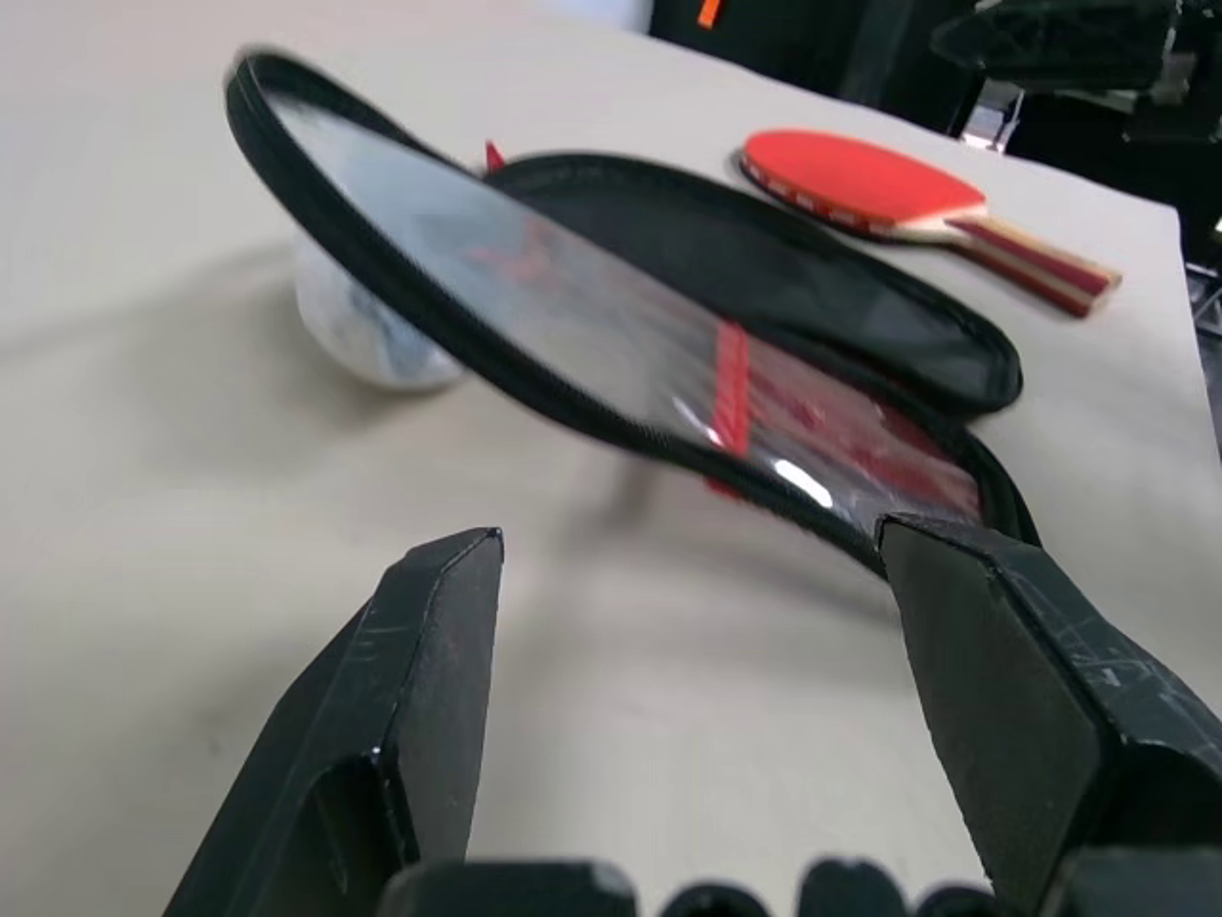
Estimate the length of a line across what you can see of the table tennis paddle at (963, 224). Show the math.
Actual size ≈ 22.6 cm
Endpoints: (747, 143), (1117, 283)
Size in the image = √((1117 - 747)² + (283 - 143)²) = 396 px
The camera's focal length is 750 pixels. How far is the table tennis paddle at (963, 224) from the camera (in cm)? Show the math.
Depth = focal length · actual size / size in the image = 750 · 22.6 / 396 = 42.8 cm
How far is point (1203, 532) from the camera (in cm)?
27.8
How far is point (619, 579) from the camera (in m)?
0.194
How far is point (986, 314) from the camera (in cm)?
38.5
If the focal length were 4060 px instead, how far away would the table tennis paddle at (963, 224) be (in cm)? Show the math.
Depth = focal length · actual size / size in the image = 4060 · 22.6 / 396 = 231.7 cm
